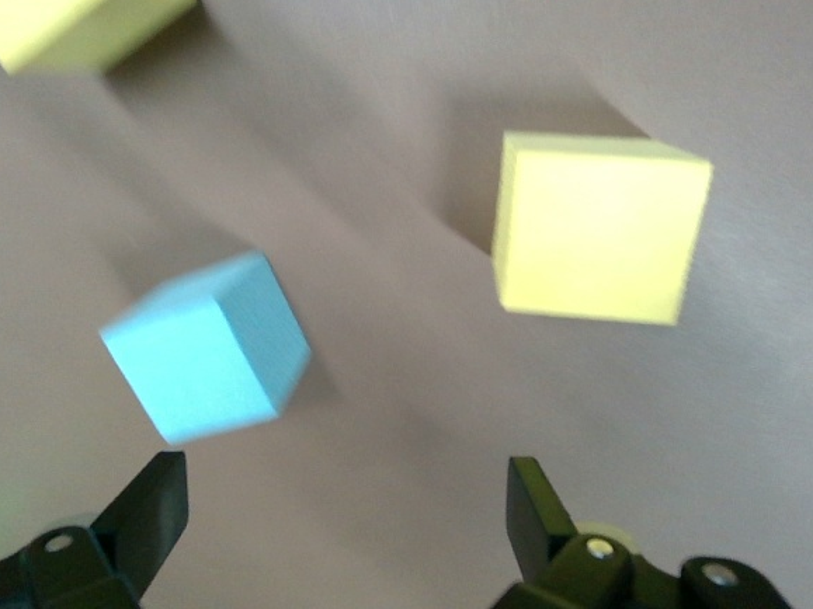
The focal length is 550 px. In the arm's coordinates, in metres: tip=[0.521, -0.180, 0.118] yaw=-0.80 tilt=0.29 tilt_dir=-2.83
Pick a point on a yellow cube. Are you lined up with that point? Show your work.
Yellow cube: at (51, 2)
Spot straight below the gripper: (393, 316)
Error right in the image ≈ -0.117 m
Error up in the image ≈ 0.144 m
Image right, in the arm's axes = (cos(yaw), sin(yaw)) = (cos(-0.80), sin(-0.80)) = (0.697, -0.717)
Image up, in the arm's axes = (-sin(yaw), cos(yaw)) = (0.717, 0.697)
Move = error right * image right + error up * image up = -0.117 * (0.697, -0.717) + 0.144 * (0.717, 0.697) = (0.022, 0.184) m
Target = tip + move = (0.521, -0.180) + (0.022, 0.184) = (0.543, 0.004) m
Distance to move = sqrt(0.022^2 + 0.184^2) = 0.185 m
Lined up (within 0.02 m)? 0.185 >= 0.02, so no
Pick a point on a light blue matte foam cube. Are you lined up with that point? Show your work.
Light blue matte foam cube: at (211, 350)
Spot straight below the gripper: (393, 316)
Error right in the image ≈ -0.074 m
Error up in the image ≈ 0.006 m (measured parallel to the ground, though from here the point appears below the landing spot)
Image right, in the arm's axes = (cos(yaw), sin(yaw)) = (cos(-0.80), sin(-0.80)) = (0.697, -0.717)
Image up, in the arm's axes = (-sin(yaw), cos(yaw)) = (0.717, 0.697)
Move = error right * image right + error up * image up = -0.074 * (0.697, -0.717) + 0.006 * (0.717, 0.697) = (-0.047, 0.057) m
Target = tip + move = (0.521, -0.180) + (-0.047, 0.057) = (0.474, -0.123) m
Distance to move = sqrt((-0.047)^2 + 0.057^2) = 0.074 m
Lined up (within 0.02 m)? 0.074 >= 0.02, so no
